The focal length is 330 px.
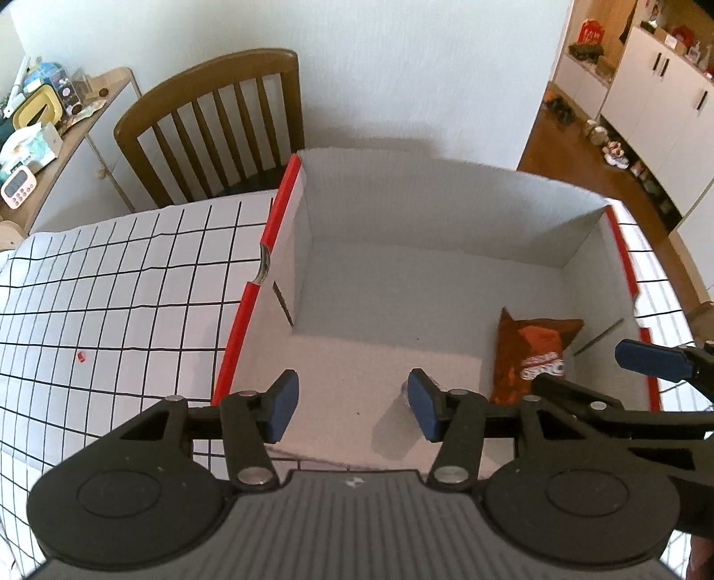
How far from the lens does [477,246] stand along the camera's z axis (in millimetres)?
306

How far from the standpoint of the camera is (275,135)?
0.79 metres

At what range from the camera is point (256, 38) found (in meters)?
0.65

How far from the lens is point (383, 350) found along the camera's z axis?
0.28 metres

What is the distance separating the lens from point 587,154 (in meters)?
1.62

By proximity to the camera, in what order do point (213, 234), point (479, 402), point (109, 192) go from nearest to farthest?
point (479, 402)
point (213, 234)
point (109, 192)

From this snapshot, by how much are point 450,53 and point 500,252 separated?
78.6 cm

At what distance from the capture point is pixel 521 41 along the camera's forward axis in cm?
67.0

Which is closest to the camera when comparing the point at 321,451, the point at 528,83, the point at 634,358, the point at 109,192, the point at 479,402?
the point at 479,402

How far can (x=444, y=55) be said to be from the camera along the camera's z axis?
73.9cm

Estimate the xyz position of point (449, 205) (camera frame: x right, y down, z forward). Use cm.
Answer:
(8.2, -7.8, 26.8)

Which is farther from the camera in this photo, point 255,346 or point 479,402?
point 255,346

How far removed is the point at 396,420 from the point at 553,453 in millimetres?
196

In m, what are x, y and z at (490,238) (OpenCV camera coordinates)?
(0.129, -0.055, 0.293)

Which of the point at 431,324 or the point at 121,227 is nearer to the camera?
the point at 431,324

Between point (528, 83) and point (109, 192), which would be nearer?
point (109, 192)

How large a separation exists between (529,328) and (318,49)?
33.92 inches

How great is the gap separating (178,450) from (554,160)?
2099 millimetres

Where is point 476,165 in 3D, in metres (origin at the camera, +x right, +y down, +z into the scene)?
(0.095, -0.101, 0.229)

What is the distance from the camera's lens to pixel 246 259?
1.055ft

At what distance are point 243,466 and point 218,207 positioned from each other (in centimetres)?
35.4

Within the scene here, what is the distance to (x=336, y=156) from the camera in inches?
9.48

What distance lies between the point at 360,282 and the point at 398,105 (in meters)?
0.83
